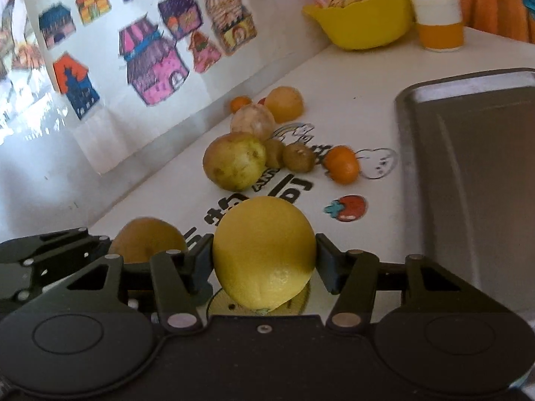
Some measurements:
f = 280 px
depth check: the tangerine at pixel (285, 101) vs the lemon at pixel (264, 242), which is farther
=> tangerine
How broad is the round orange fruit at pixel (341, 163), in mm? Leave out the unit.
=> 25
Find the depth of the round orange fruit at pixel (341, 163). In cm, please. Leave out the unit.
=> 20.8
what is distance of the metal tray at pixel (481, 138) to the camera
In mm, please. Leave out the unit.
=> 187
